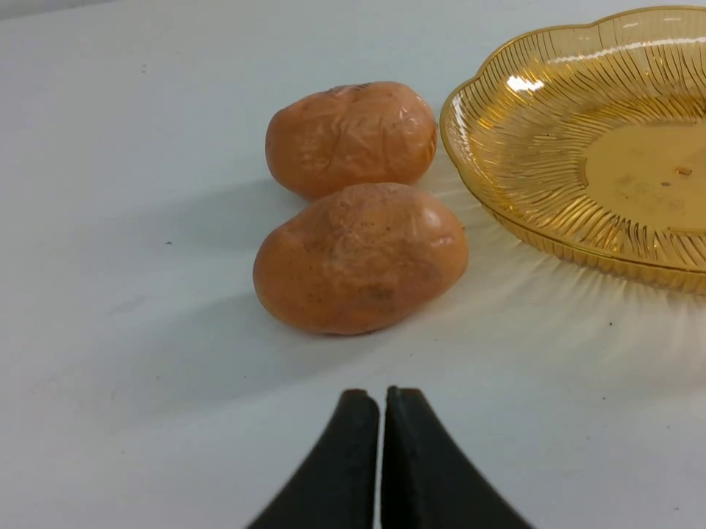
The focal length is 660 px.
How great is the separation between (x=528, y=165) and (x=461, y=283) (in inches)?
3.60

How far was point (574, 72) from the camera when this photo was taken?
0.40 meters

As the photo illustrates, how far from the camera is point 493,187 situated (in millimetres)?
326

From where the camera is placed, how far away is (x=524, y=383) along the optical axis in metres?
0.27

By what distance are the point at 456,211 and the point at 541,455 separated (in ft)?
0.49

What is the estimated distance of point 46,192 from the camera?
413 mm

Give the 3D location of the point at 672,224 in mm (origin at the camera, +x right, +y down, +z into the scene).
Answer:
(155, -19, 320)

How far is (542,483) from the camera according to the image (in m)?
0.23

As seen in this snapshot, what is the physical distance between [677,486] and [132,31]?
0.56 m

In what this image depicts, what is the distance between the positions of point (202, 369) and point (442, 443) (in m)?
0.21

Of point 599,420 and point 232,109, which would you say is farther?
point 232,109

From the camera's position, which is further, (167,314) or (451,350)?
(167,314)

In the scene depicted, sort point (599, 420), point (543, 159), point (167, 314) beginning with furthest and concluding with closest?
1. point (543, 159)
2. point (167, 314)
3. point (599, 420)

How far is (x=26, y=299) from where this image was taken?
340 mm

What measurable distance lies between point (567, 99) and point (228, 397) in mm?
267

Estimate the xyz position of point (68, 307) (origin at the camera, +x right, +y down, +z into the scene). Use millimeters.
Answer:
(-140, 21, 331)

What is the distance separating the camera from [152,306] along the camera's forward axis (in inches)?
12.81

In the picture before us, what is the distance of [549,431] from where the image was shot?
0.25 m

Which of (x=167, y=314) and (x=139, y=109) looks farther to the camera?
(x=139, y=109)

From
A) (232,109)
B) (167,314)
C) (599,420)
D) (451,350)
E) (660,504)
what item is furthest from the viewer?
(232,109)

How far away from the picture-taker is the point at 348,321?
0.27 meters

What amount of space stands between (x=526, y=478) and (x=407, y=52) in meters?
0.37

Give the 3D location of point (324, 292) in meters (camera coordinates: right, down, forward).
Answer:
(-0.011, 0.011, 0.262)
